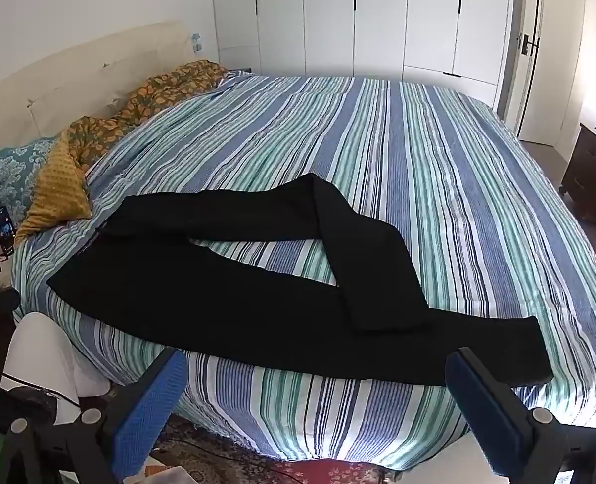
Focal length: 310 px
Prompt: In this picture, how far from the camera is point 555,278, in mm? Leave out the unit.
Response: 411

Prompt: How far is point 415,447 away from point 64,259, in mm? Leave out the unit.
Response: 757

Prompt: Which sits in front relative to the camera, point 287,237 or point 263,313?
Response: point 263,313

